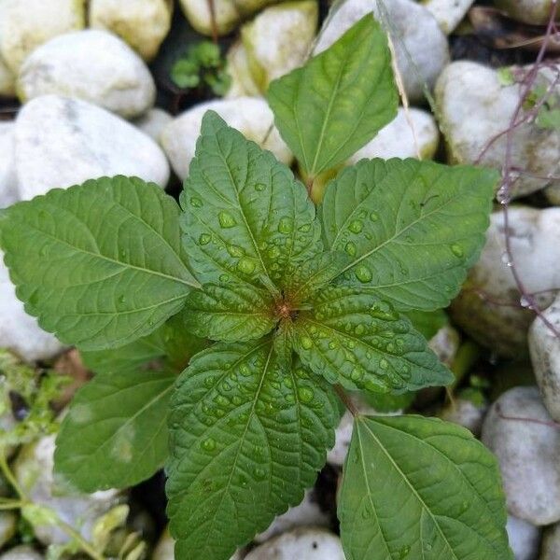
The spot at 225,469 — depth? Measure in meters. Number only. 0.223
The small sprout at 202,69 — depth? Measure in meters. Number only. 0.353
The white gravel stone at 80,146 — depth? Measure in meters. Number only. 0.300
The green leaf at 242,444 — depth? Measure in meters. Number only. 0.222
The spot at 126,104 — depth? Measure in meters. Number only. 0.336
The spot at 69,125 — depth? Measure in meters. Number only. 0.303
